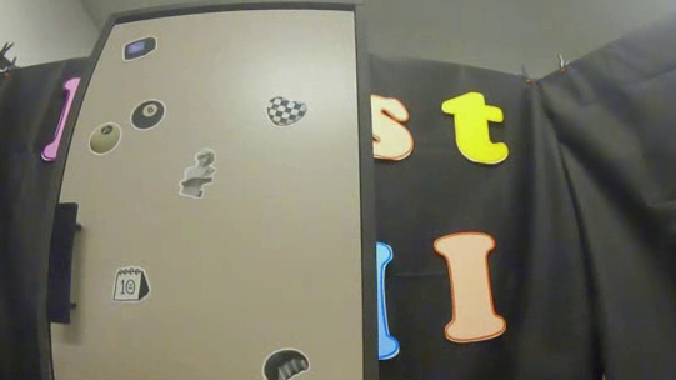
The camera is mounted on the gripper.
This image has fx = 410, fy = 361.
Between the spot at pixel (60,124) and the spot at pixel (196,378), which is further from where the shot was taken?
It would be the spot at pixel (60,124).
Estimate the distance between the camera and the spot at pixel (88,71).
The camera is 46.7 cm from the spot at pixel (88,71).
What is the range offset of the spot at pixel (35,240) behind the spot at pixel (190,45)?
Roughly 33.9 cm.
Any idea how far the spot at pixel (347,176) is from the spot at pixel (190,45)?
About 30.4 cm apart.
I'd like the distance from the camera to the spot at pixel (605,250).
73.5 cm.
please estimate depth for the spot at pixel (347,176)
It's about 42.7 cm away.
